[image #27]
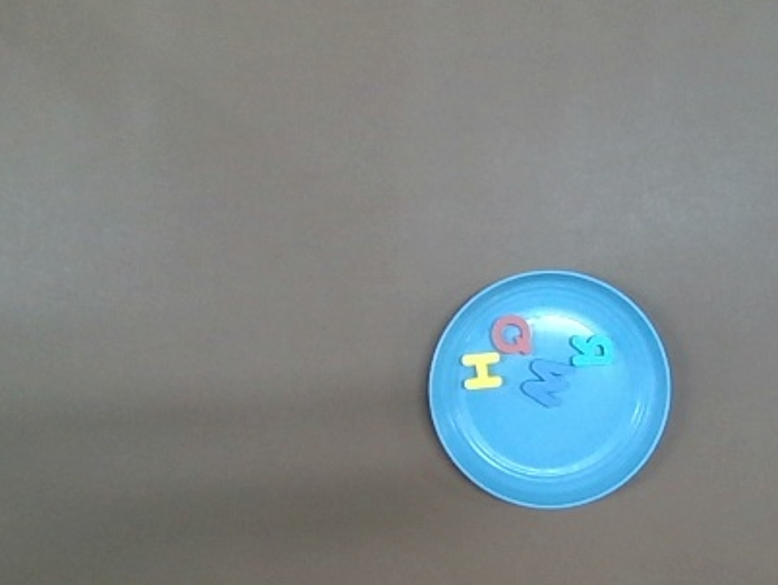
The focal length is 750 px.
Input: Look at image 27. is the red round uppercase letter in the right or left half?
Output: Right.
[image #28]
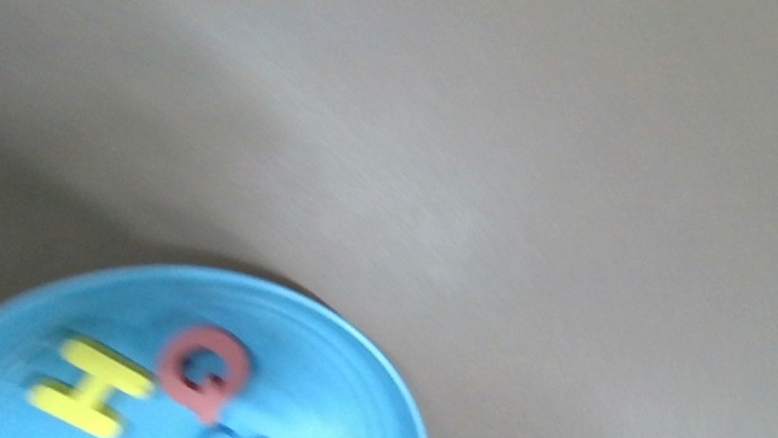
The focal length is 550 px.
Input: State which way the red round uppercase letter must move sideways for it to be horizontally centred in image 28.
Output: Right.
